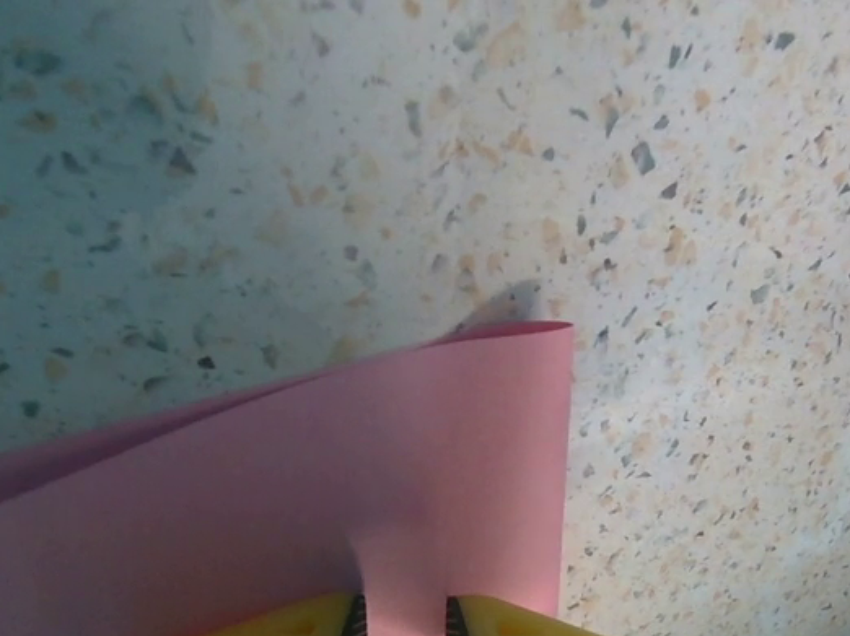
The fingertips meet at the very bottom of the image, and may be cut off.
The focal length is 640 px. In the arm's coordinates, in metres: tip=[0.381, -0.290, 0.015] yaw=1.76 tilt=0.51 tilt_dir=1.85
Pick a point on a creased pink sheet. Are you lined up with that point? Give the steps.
Creased pink sheet: at (399, 475)
Going straight down, the gripper lands at: (403, 618)
Offset right in the image ≈ 0.000 m
Offset up in the image ≈ 0.025 m
Image right, in the arm's axes = (cos(yaw), sin(yaw)) = (cos(1.76), sin(1.76)) = (-0.188, 0.982)
Image up, in the arm's axes = (-sin(yaw), cos(yaw)) = (-0.982, -0.188)
Move = offset right * image right + offset up * image up = 0.000 * (-0.188, 0.982) + 0.025 * (-0.982, -0.188) = (-0.025, -0.005) m
New position = tip + move = (0.381, -0.290) + (-0.025, -0.005) = (0.356, -0.295) m
Length of the move = sqrt((-0.025)^2 + (-0.005)^2) = 0.025 m
Lined up (within 0.02 m)? 0.025 >= 0.02, so no
